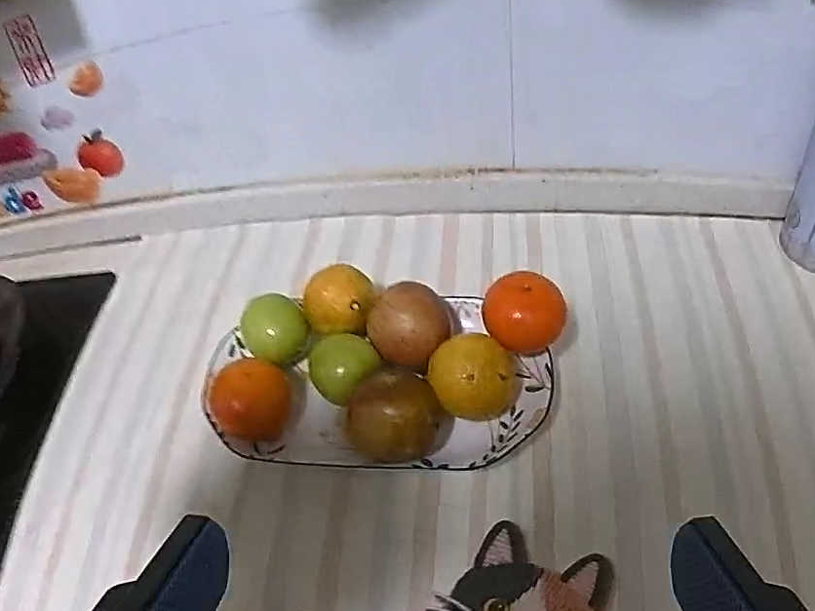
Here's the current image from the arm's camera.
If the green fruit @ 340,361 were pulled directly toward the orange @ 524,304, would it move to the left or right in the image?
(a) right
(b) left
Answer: (a)
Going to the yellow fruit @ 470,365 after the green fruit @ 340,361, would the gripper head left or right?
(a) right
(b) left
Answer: (a)
